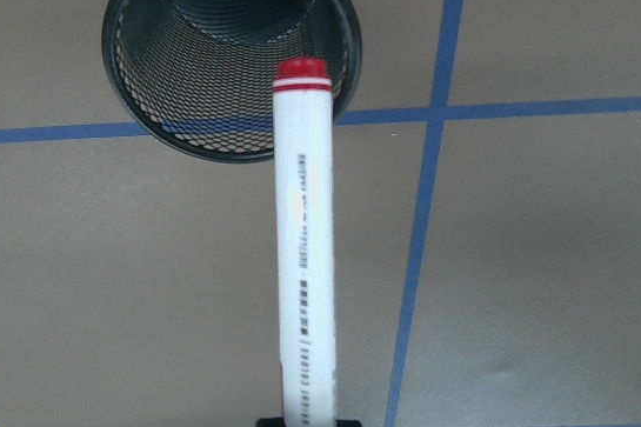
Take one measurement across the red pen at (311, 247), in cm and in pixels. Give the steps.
True size ≈ 1.3 cm
Endpoints: (278, 248), (333, 247)
Size in pixels = √((333 - 278)² + (248 - 247)²) = 55 px
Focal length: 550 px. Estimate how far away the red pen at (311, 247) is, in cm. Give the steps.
Distance = focal length · true size / size in pixels = 550 · 1.3 / 55 = 13.0 cm
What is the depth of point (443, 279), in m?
0.41
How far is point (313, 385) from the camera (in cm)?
13.0
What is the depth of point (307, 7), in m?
0.28
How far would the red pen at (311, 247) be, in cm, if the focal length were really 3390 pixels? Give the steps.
Distance = focal length · true size / size in pixels = 3390 · 1.3 / 55 = 80.1 cm
